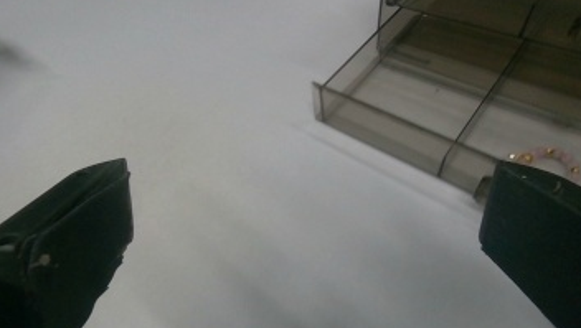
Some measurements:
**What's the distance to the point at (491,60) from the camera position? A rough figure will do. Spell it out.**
Twenty-four centimetres

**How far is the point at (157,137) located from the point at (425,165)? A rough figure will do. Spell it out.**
Sixteen centimetres

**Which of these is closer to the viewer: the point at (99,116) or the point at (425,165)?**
The point at (425,165)

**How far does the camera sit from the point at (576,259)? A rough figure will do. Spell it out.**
Seven centimetres

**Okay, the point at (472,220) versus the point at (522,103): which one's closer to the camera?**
The point at (472,220)

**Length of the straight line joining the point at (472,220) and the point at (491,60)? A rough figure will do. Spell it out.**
Twelve centimetres

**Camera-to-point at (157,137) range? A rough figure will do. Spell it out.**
Twenty-three centimetres

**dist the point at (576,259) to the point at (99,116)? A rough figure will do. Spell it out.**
Twenty-seven centimetres

